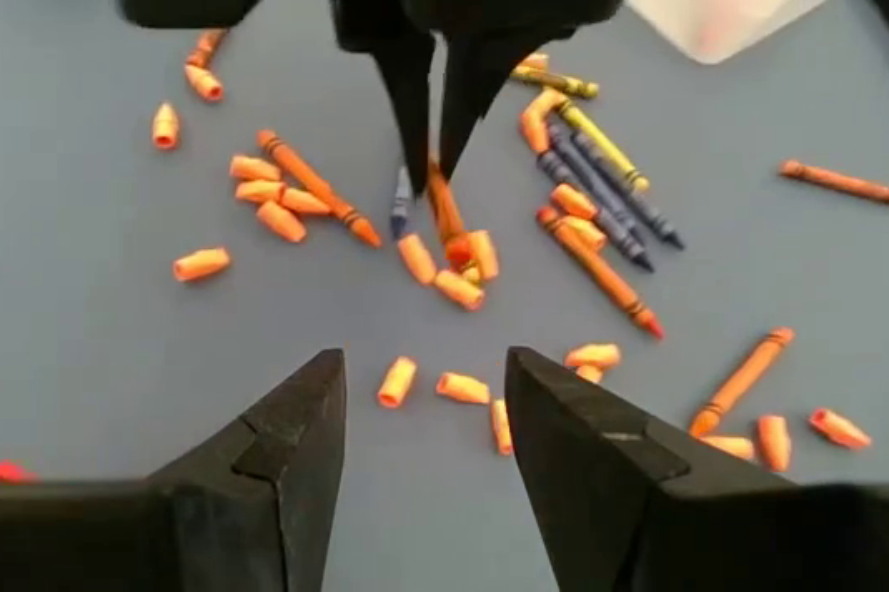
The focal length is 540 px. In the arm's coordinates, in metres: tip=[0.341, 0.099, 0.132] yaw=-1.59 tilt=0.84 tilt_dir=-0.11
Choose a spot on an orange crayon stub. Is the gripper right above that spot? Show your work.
Orange crayon stub: at (200, 265)
Going straight down, the gripper lands at: (366, 480)
Gap right in the image ≈ -0.080 m
Gap up in the image ≈ 0.092 m
Image right, in the arm's axes = (cos(yaw), sin(yaw)) = (cos(-1.59), sin(-1.59)) = (-0.019, -1.000)
Image up, in the arm's axes = (-sin(yaw), cos(yaw)) = (1.000, -0.019)
Move = gap right * image right + gap up * image up = -0.080 * (-0.019, -1.000) + 0.092 * (1.000, -0.019) = (0.094, 0.078) m
New position = tip + move = (0.341, 0.099) + (0.094, 0.078) = (0.435, 0.177) m
Length of the move = sqrt(0.094^2 + 0.078^2) = 0.122 m
Lined up (within 0.02 m)? 0.122 >= 0.02, so no
